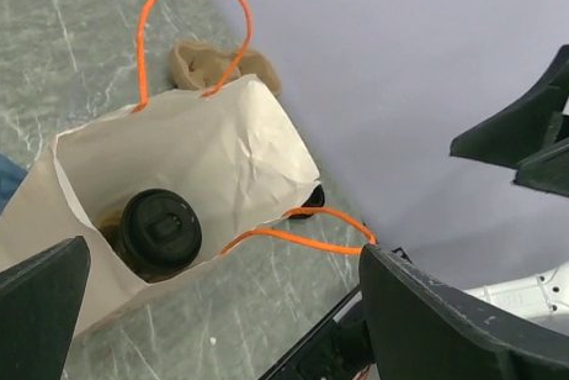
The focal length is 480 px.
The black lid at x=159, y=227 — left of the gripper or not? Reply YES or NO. YES
